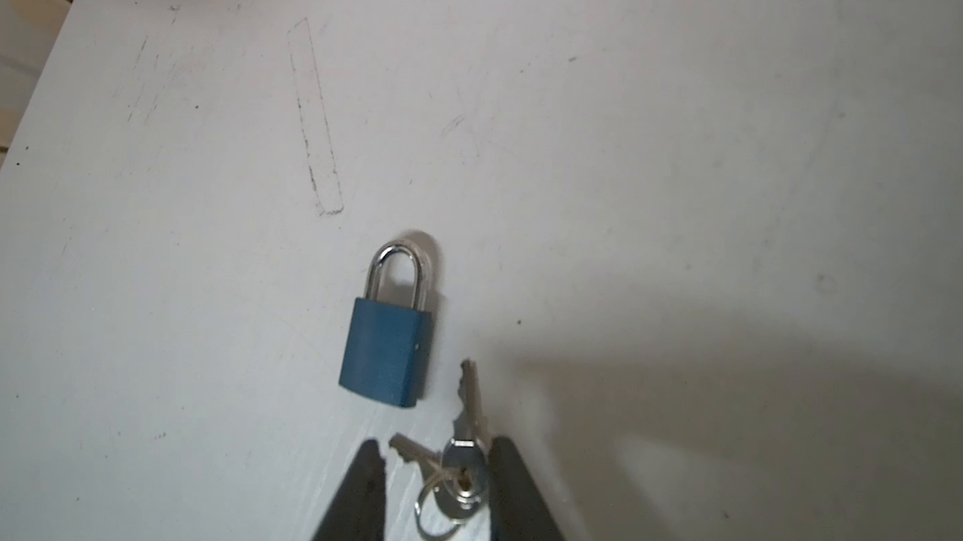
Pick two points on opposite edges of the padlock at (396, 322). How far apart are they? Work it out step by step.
Actual span ≈ 2.4 cm
Endpoints: (352, 313), (430, 329)
Apparent span = sqrt((430 - 352)^2 + (329 - 313)^2) = 80 px
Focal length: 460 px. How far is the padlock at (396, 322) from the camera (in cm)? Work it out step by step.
Distance from the camera = focal length * actual span / apparent span = 460 * 2.4 / 80 = 13.8 cm
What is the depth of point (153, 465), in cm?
17.8
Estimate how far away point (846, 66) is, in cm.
9.8
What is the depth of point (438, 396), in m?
0.126
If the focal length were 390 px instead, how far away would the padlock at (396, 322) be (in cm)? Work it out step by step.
Distance from the camera = focal length * actual span / apparent span = 390 * 2.4 / 80 = 11.7 cm
